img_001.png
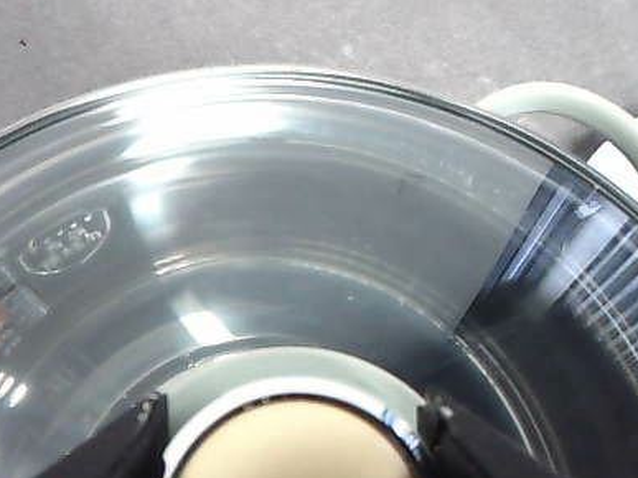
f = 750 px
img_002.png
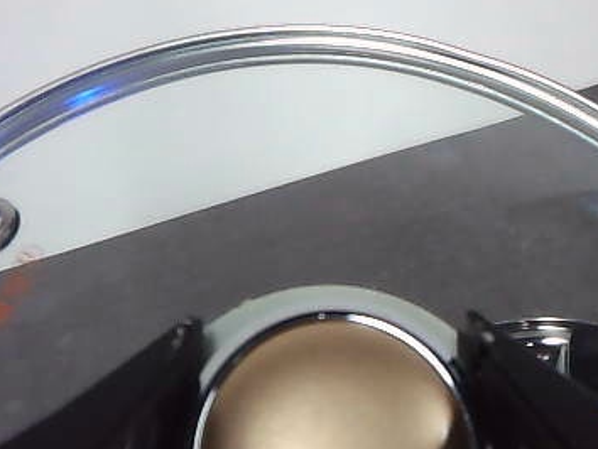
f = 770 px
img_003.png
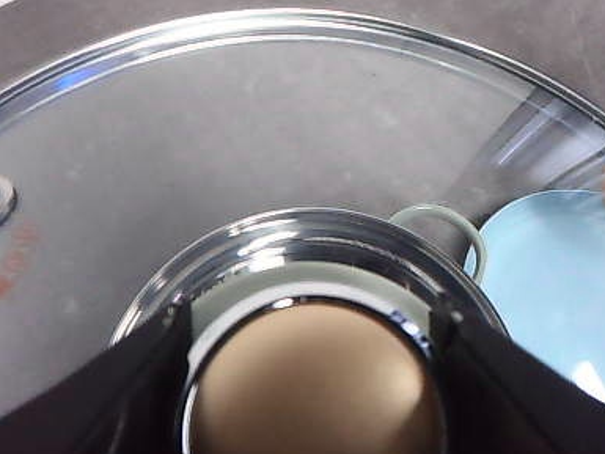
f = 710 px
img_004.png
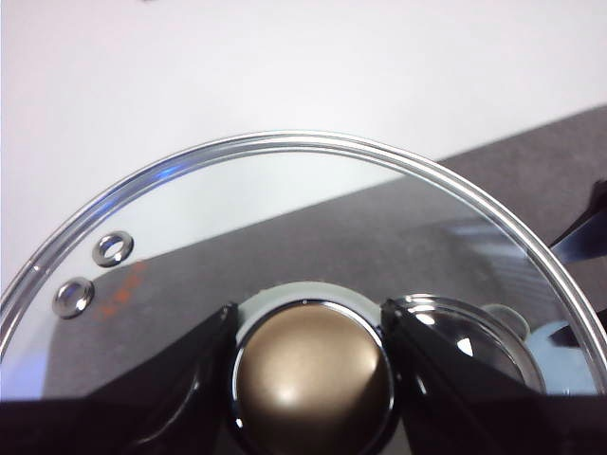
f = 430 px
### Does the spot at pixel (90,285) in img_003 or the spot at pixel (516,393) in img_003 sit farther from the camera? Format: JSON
{"answer": "spot at pixel (90,285) in img_003"}

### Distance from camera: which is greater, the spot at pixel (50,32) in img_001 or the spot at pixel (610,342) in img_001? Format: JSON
{"answer": "spot at pixel (50,32) in img_001"}

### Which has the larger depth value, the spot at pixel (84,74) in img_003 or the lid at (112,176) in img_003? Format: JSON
{"answer": "lid at (112,176) in img_003"}

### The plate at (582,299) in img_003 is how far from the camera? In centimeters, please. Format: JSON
{"answer_cm": 56.0}

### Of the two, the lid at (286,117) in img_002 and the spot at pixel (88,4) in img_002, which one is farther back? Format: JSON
{"answer": "lid at (286,117) in img_002"}

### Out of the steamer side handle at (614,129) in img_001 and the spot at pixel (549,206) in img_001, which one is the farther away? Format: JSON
{"answer": "steamer side handle at (614,129) in img_001"}

